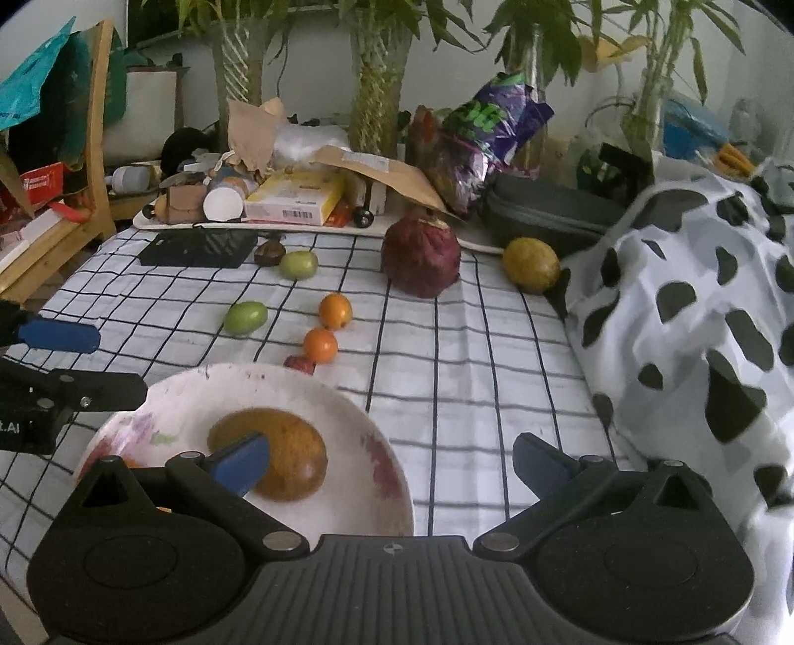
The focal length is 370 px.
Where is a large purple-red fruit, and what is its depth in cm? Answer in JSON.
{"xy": [421, 258], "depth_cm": 31.5}
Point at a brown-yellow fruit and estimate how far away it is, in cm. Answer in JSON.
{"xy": [293, 457], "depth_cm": 17.9}
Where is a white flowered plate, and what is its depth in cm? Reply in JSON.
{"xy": [358, 447], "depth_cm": 20.8}
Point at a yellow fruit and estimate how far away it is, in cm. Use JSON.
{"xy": [531, 264], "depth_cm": 35.0}
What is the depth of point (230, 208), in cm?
41.6
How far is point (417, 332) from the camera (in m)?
0.315
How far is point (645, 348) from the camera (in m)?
0.259
